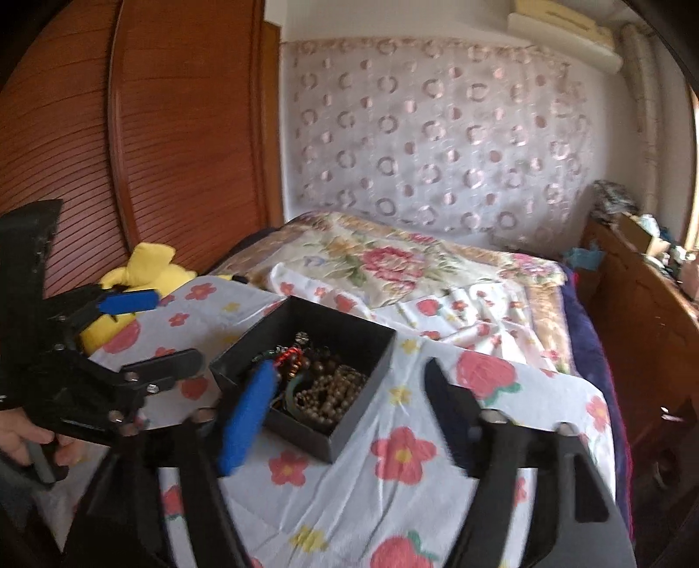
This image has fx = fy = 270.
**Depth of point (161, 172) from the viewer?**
Around 69.0 cm

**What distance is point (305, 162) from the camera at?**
Around 201.8 cm

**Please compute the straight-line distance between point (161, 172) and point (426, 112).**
Around 164.6 cm

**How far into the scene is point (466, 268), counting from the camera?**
Around 103.5 cm

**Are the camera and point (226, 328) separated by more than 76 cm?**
No

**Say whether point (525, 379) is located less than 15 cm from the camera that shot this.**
No

